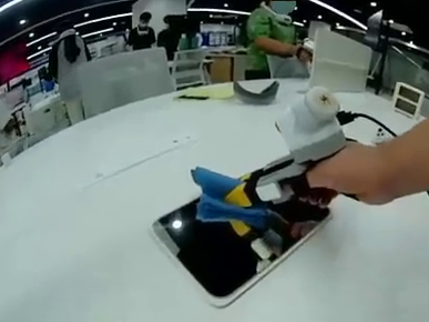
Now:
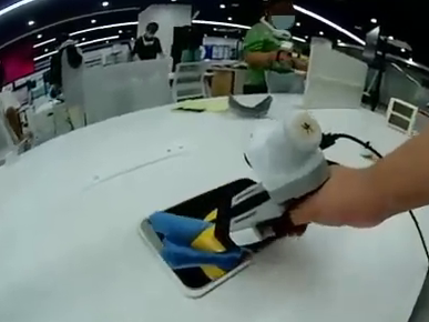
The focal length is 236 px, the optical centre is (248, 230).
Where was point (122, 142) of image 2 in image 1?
[124, 134]
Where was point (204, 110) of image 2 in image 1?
[208, 97]
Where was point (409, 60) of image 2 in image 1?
[410, 43]
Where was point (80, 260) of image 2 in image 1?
[88, 266]
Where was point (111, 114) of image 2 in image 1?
[111, 106]
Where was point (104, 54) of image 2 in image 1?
[99, 47]
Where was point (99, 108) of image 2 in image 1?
[97, 101]
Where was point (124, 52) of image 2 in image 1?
[120, 43]
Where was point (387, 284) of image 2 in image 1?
[411, 278]
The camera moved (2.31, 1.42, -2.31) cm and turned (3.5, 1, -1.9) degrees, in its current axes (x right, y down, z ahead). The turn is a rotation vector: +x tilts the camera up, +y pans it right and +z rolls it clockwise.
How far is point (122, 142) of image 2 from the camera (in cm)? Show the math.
Match in image 1: (124, 134)
Lens distortion: too large to triangulate
Estimated depth: about 60.2 cm
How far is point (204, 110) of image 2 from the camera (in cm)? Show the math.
Match in image 1: (208, 97)
Lens distortion: too large to triangulate
Estimated depth: about 88.7 cm
